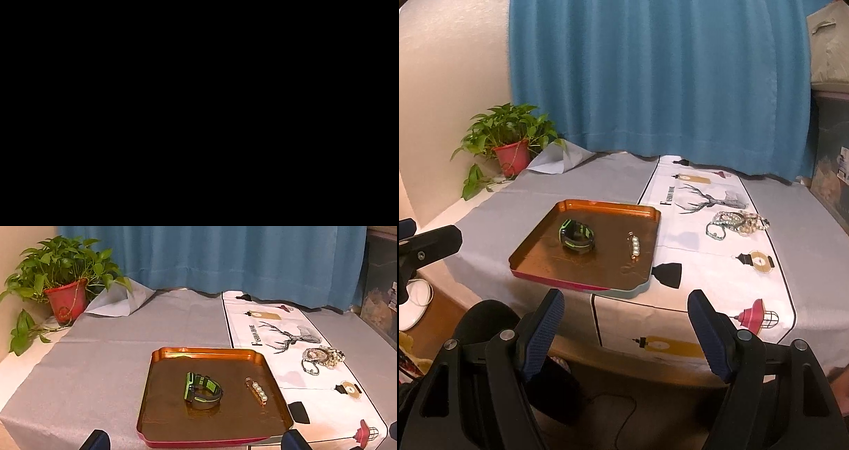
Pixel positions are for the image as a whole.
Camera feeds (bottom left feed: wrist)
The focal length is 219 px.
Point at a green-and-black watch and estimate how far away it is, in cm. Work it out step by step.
Pixel: (202, 392)
Edges: (185, 388), (222, 396)
Apparent span = sqrt((222 - 185)**2 + (396 - 388)**2) = 38 px
Physical span ~ 6.7 cm
Depth = focal length * physical span / apparent span = 219 * 6.7 / 38 = 38.6 cm
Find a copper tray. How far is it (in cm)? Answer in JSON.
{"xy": [157, 434], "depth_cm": 33.5}
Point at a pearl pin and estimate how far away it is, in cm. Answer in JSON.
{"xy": [257, 390], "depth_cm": 41.3}
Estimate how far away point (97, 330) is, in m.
0.618
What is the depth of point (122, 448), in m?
0.320
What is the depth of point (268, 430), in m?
0.341
